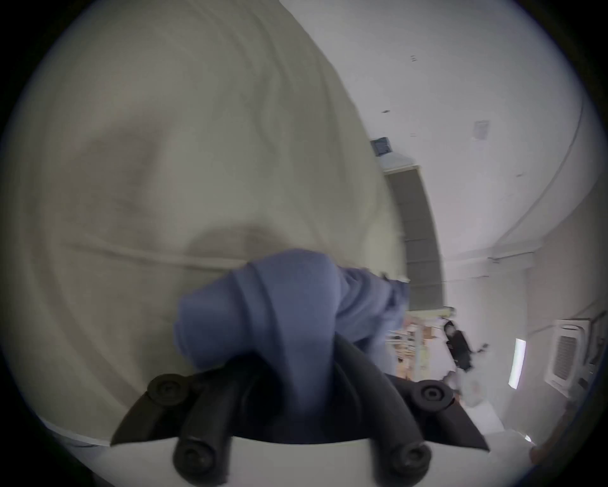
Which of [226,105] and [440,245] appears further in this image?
[440,245]

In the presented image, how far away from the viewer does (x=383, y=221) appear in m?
0.625

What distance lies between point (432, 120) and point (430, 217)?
2.363ft

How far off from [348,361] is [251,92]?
209 mm

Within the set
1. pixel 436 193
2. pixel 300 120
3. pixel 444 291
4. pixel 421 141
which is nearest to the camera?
pixel 300 120

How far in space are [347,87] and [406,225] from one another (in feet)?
3.288

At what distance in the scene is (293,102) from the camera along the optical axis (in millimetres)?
185

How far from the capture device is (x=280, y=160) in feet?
0.482

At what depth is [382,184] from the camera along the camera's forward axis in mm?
828

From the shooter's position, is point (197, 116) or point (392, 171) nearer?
point (197, 116)

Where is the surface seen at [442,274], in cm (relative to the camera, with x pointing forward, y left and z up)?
(95.1, -91.2, -19.7)

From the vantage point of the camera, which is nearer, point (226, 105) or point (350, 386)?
point (350, 386)

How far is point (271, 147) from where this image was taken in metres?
0.139

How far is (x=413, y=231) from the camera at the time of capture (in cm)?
113.1

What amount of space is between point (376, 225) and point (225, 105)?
1.515 ft

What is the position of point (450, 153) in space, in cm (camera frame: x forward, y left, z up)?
(107.2, -124.6, 77.9)

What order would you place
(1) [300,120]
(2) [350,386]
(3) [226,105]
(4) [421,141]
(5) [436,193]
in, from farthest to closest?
(5) [436,193] > (4) [421,141] > (1) [300,120] > (3) [226,105] > (2) [350,386]

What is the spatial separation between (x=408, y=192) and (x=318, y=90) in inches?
48.69

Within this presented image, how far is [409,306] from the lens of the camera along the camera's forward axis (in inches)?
39.74

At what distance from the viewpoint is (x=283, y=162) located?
0.493 feet

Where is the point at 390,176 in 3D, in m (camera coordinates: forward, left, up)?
(1.350, -0.732, 0.577)

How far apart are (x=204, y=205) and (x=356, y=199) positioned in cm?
31.0

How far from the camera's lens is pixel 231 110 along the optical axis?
10.4 centimetres
